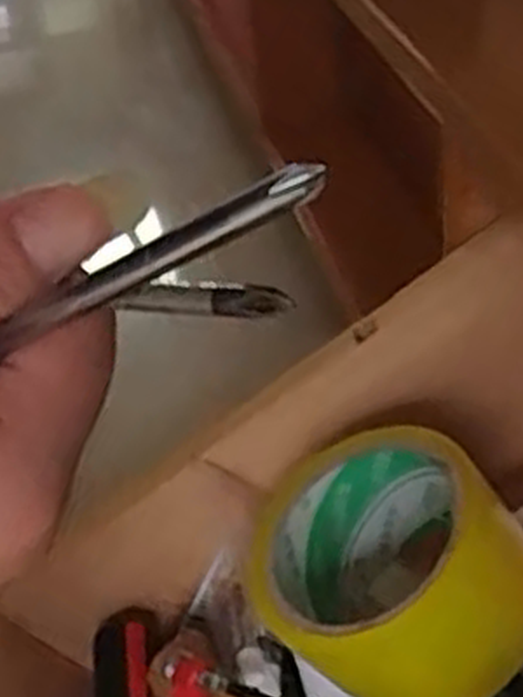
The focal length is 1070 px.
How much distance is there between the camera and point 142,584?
51.1 cm

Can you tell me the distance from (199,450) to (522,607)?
0.157m

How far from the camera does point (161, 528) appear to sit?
49.8 cm

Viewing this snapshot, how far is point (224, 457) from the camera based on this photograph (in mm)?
477

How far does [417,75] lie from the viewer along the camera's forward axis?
472 mm

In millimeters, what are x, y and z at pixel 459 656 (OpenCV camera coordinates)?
(72, 113, 387)

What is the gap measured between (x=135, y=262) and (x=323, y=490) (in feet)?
0.878

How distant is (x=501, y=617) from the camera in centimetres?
39.4

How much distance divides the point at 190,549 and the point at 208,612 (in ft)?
0.115

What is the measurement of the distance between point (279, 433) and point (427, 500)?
7.6 cm

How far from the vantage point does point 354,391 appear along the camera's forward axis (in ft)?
1.531

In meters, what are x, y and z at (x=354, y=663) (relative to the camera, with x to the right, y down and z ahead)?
(0.034, 0.116, 0.391)

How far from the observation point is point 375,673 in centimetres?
39.1

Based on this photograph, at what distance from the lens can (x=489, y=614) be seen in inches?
15.51

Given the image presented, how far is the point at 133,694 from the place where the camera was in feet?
1.570

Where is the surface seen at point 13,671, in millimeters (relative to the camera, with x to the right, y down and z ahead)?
(-114, 149, 489)

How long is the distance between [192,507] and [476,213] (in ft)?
0.600

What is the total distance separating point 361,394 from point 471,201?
0.095m
